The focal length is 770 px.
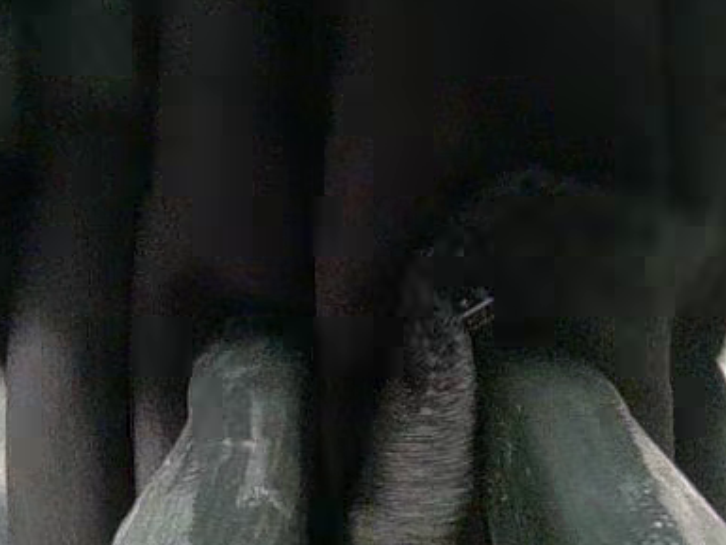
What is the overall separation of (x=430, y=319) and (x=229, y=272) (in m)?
0.025

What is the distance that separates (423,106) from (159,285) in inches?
1.55

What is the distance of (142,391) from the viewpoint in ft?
0.332

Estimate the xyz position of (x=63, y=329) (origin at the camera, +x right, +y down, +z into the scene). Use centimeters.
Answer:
(-4.1, 0.8, 10.2)

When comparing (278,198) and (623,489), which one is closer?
(623,489)

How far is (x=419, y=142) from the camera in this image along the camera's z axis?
83 mm

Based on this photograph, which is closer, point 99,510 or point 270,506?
point 270,506

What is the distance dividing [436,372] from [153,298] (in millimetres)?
38

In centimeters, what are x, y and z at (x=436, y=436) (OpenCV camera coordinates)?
(0.8, 1.8, 8.3)

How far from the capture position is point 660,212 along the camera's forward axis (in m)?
0.091

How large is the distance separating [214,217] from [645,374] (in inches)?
2.06

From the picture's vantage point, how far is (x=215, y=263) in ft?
0.297

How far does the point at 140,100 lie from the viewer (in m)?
0.093

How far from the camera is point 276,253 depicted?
0.292 feet

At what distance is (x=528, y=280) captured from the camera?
8.4cm

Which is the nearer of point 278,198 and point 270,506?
point 270,506

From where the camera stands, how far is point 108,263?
0.325 feet

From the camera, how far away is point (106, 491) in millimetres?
105

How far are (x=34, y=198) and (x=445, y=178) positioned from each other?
0.186 feet

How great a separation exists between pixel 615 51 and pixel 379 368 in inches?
1.67

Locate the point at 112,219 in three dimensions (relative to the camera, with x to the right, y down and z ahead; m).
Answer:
(-0.032, -0.007, 0.098)
